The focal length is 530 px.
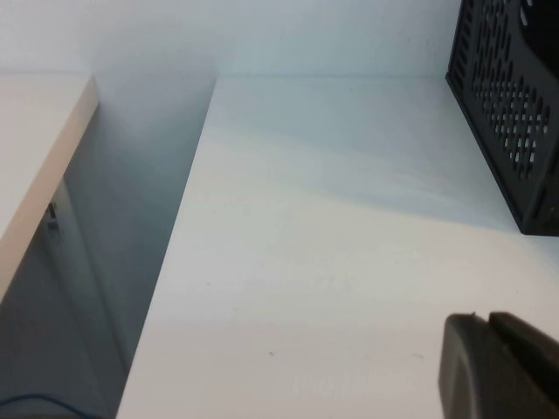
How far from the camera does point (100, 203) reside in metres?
0.691

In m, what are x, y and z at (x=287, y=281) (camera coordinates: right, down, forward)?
(0.008, 0.043, 0.348)

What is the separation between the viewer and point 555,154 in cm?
34.8

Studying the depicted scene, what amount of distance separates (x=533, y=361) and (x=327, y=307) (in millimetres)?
244

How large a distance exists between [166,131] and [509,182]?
0.384m

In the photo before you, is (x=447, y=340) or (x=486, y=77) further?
(x=486, y=77)

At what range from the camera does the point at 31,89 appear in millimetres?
554

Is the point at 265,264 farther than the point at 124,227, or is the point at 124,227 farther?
the point at 124,227

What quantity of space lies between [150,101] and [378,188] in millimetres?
302

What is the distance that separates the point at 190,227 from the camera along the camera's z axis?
1.273 feet

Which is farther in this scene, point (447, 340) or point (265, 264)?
point (265, 264)

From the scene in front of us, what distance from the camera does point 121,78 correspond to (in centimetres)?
58.2

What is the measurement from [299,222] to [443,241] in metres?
0.105

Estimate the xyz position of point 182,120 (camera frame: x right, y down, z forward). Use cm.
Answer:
(-11.0, -11.3, 61.7)

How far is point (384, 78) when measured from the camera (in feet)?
1.927

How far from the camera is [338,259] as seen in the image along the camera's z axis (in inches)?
14.38

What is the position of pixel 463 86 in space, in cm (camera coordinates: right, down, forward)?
(18.7, -13.0, 53.0)

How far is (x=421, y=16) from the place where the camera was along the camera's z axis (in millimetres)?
553

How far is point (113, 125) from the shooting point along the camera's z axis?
0.618 meters

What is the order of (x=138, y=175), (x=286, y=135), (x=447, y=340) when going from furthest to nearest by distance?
(x=138, y=175), (x=286, y=135), (x=447, y=340)

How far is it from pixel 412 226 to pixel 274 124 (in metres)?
0.181

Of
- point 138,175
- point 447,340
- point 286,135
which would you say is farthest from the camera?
point 138,175

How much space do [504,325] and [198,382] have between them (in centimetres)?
21.7
